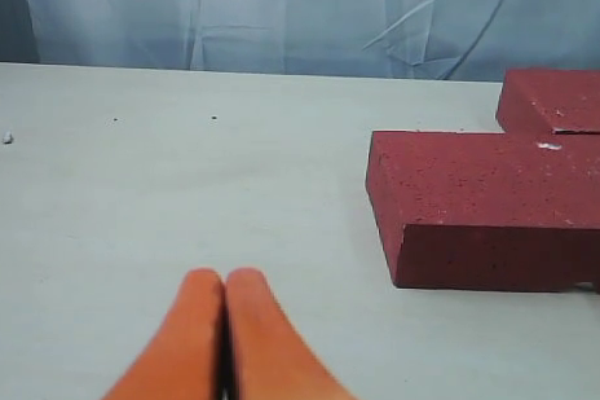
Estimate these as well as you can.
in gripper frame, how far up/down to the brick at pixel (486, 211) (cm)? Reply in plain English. In the tool frame, the vertical correction needed to align with the brick at pixel (486, 211) is 10cm down.
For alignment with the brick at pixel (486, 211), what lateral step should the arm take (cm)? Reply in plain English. Measured sideways from the fingers, the position of the brick at pixel (486, 211) is 16cm to the right.
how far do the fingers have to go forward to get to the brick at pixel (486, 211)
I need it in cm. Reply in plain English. The gripper's remaining advance to be level with the brick at pixel (486, 211) is 25cm.
